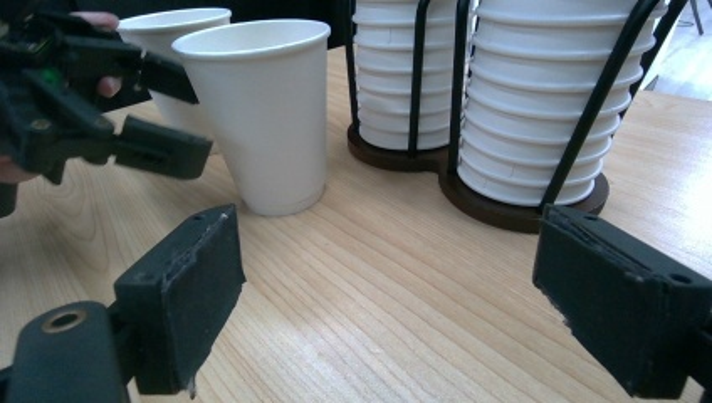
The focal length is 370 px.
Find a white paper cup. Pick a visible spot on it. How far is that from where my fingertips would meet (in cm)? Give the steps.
Where the fingertips would meet: at (384, 222), depth: about 11.2 cm
White paper cup: at (252, 62), depth: about 18.2 cm
Forward = object depth - fingertip depth = 18.2 - 11.2 = 7.0 cm
Right of the fingertips: about -6.0 cm
Down from the fingertips: about -7.5 cm
Distance = sqrt(forward^2 + right^2 + down^2) = sqrt(7.0^2 + (-6.0)^2 + (-7.5)^2) = 11.9 cm
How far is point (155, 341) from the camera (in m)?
0.063
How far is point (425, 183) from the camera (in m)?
0.268
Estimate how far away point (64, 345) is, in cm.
5.3
